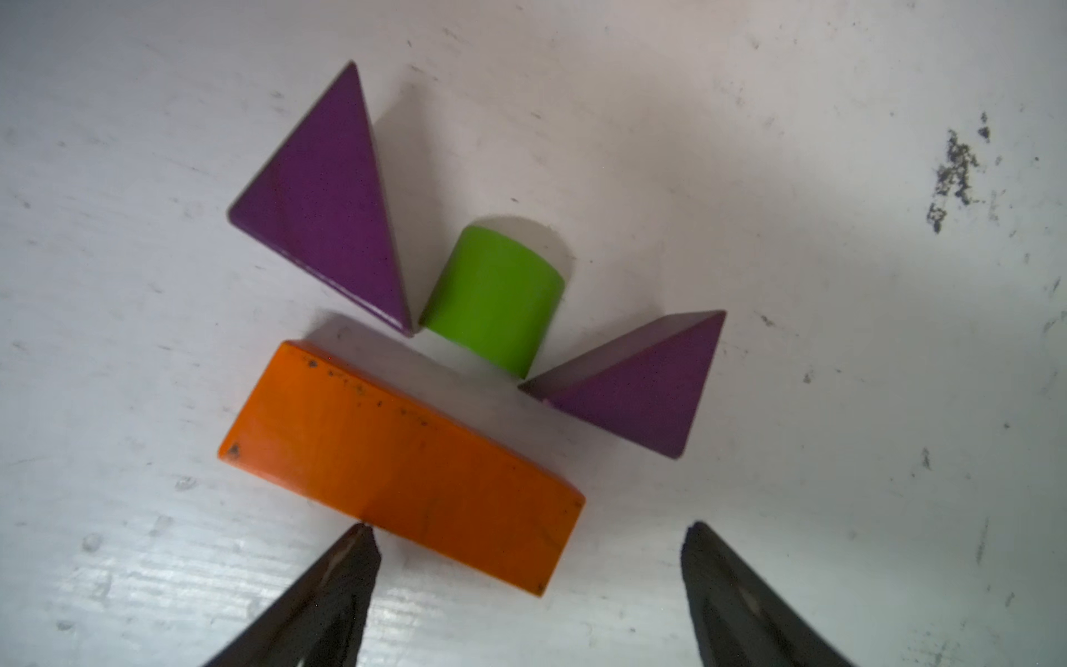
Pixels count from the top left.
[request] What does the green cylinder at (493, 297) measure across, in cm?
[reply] Probably around 3.3 cm.
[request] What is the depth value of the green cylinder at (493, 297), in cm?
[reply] I'd say 9.9 cm.
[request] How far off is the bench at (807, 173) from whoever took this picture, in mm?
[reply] 153 mm, roughly.
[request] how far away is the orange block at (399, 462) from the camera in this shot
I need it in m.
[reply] About 0.095 m.
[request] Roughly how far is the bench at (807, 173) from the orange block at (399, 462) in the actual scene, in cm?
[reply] They're about 18.2 cm apart.
